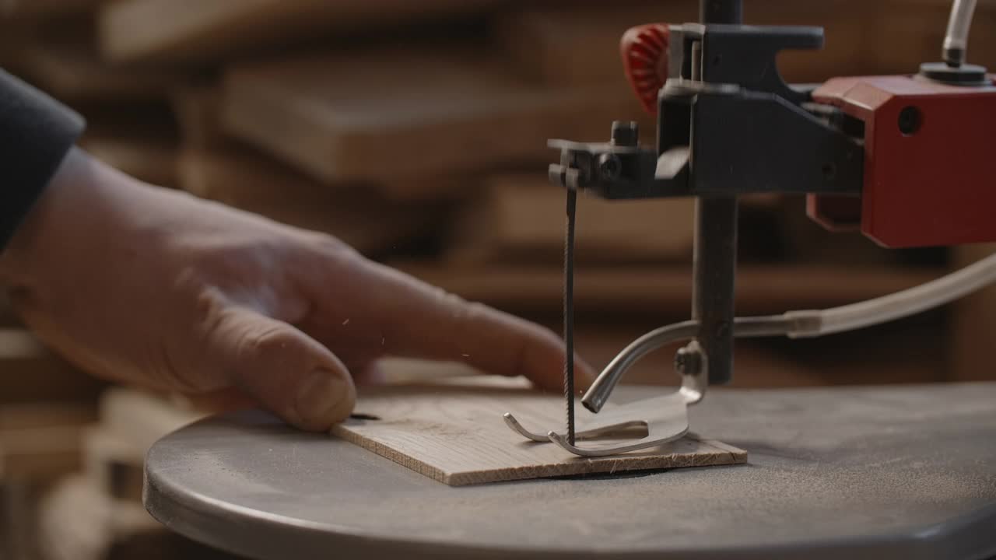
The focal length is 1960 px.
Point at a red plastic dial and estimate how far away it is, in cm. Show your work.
Position in the image: (646, 61)
Edge pixels: (646, 25), (647, 112)
Size in the image = √((647 - 646)² + (112 - 25)²) = 87 px
True size ≈ 2.6 cm
Depth = focal length × true size / size in the image = 1960 × 2.6 / 87 = 58.6 cm
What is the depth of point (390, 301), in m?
0.70
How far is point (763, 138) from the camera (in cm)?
56.0
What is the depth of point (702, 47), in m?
0.56
